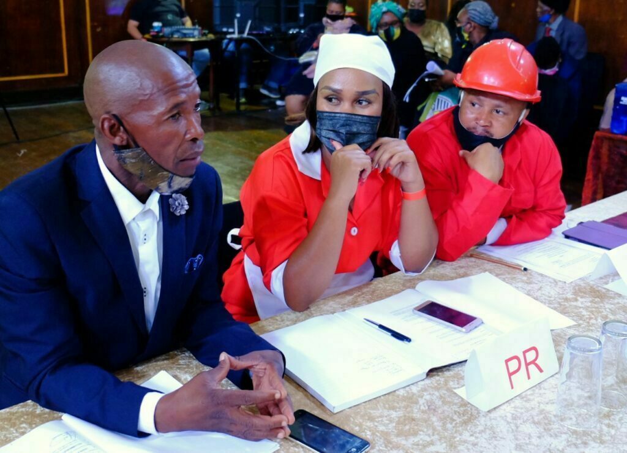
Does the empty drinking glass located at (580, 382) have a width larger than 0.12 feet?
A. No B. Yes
B
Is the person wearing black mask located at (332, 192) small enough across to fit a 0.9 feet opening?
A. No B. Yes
A
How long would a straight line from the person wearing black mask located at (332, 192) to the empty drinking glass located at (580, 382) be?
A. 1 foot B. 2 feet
B
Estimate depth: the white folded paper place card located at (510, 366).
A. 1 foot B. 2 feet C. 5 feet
C
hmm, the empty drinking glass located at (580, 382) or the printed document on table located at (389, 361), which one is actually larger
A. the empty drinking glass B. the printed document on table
B
